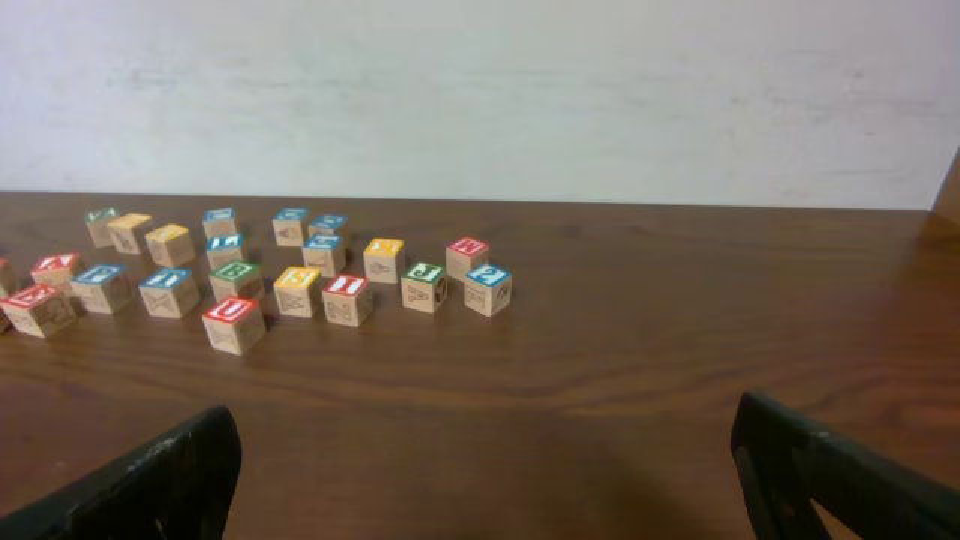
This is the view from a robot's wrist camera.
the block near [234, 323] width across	1.7 in
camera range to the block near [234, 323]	13.9 in
